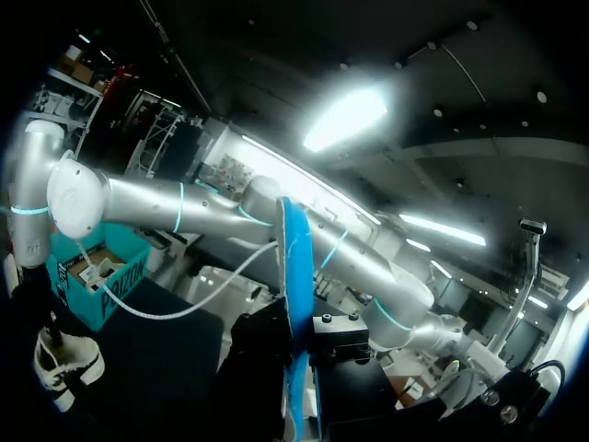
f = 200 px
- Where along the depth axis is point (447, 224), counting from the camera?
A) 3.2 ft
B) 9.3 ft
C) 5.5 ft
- B)
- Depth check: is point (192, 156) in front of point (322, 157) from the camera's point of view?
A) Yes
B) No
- A)
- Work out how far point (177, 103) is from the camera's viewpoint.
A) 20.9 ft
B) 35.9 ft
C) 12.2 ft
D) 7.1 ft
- C)
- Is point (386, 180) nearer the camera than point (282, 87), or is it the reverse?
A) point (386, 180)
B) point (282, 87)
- B)
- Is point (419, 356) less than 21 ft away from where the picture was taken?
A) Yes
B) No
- A)
